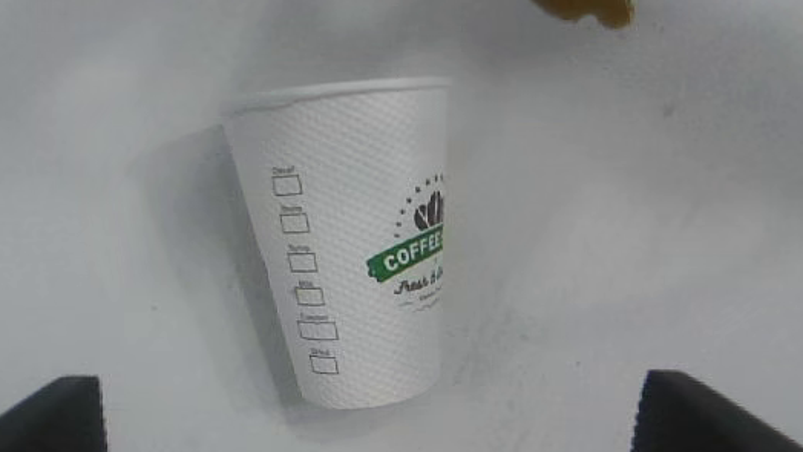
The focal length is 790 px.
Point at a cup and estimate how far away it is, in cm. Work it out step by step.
Location: (340, 163)
Edge pixels: (334, 85), (361, 406)
Apparent span = √((361 - 334)² + (406 - 85)²) = 322 px
Actual span ≈ 11.2 cm
Distance = focal length × actual span / apparent span = 790 × 11.2 / 322 = 27.5 cm
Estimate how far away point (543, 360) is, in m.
0.340
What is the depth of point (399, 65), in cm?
32.9
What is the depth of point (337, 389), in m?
0.280
